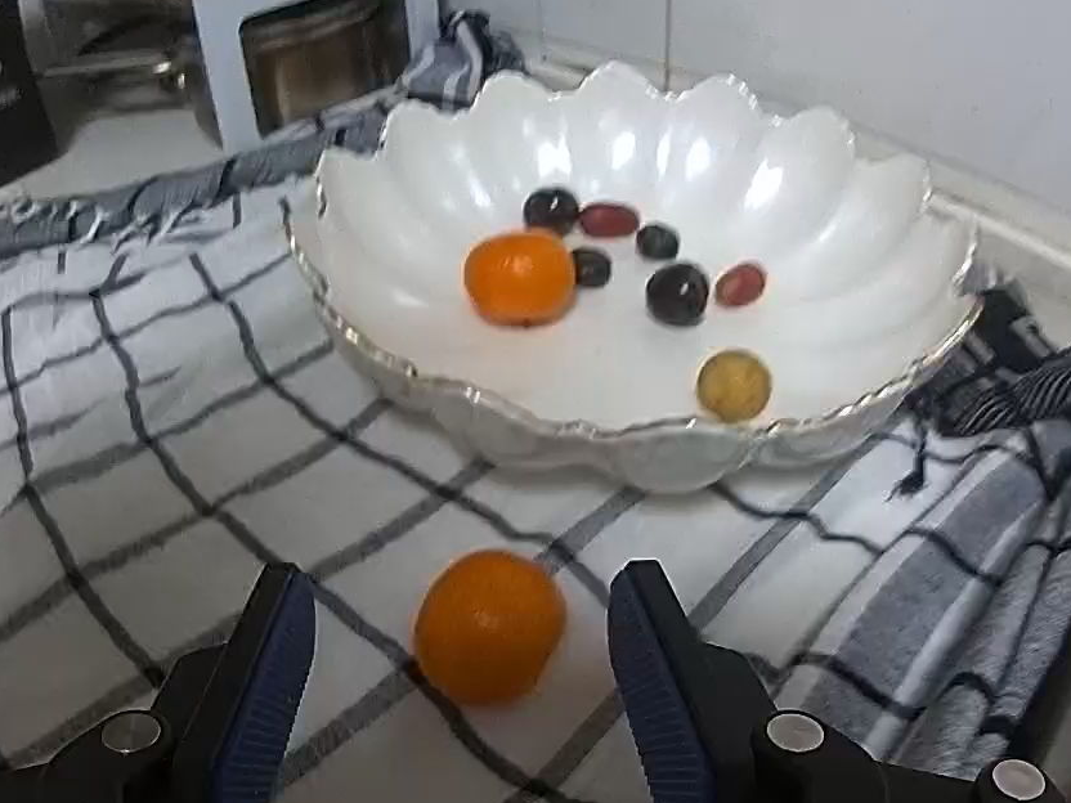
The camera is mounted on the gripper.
between the white bowl and the orange fruit seen at (488, 622) which is further from camera
Answer in a sentence.
Seen from the camera, of the white bowl and the orange fruit seen at (488, 622) the further one is the white bowl.
For my lab report, what is the width of the orange fruit seen at (488, 622) in cm? Answer in a sentence.
The breadth of the orange fruit seen at (488, 622) is about 3.8 cm.
Using depth, how far is the white bowl seen at (868, 303) from the cloth seen at (52, 431) in cm? Answer in a sentence.
The white bowl seen at (868, 303) and the cloth seen at (52, 431) sit about 36.9 cm from each other.
